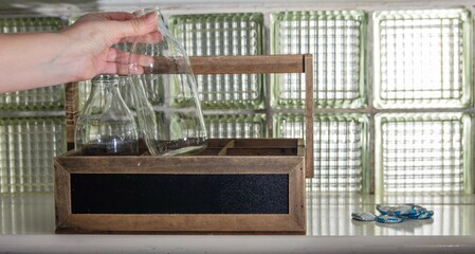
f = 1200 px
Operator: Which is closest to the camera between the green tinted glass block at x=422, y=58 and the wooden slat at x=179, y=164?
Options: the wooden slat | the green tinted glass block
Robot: the wooden slat
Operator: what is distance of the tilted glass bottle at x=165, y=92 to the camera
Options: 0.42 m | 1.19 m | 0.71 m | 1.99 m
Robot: 1.99 m
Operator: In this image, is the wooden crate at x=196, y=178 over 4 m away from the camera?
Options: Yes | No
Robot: No
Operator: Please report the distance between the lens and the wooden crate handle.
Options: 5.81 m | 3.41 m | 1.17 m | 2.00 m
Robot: 2.00 m
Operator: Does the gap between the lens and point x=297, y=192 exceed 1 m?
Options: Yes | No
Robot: Yes
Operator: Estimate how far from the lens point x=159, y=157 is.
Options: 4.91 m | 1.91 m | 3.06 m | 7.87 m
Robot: 1.91 m
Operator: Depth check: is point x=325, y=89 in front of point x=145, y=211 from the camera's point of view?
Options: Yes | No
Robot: No
